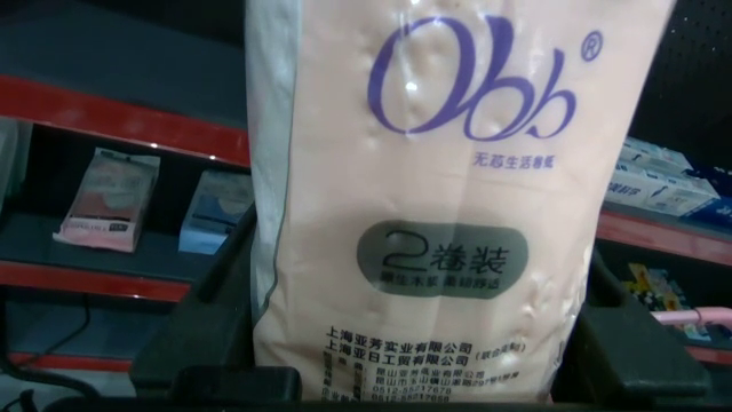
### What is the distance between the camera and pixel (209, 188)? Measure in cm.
approx. 75.5 cm

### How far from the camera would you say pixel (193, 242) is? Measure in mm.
approx. 690 mm

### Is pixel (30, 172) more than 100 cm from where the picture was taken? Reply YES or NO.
NO

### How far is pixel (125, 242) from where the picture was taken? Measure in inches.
approx. 25.9 in

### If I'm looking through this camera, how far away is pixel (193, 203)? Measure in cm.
approx. 72.0 cm

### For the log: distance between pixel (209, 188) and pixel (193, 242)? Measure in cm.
approx. 12.2 cm

